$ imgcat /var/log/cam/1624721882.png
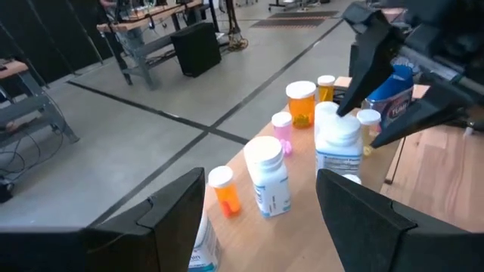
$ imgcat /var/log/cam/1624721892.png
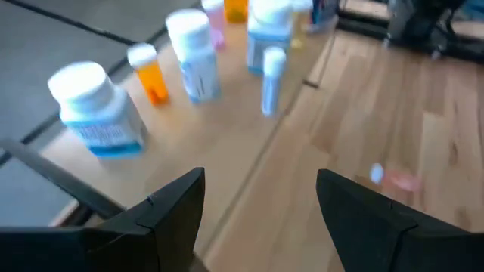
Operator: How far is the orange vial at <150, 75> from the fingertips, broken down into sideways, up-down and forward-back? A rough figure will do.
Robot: 10cm to the left; 3cm up; 15cm forward.
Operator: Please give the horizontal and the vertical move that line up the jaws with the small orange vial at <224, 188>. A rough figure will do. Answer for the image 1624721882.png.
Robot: 3cm to the left; 8cm down.
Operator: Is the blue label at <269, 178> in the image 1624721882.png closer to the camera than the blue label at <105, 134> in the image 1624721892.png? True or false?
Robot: False.
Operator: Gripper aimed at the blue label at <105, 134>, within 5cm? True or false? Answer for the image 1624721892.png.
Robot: False.
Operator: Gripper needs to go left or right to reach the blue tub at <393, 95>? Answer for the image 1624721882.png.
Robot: Right.
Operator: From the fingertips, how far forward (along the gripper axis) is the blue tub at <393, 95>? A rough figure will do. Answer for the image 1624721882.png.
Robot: About 21cm.
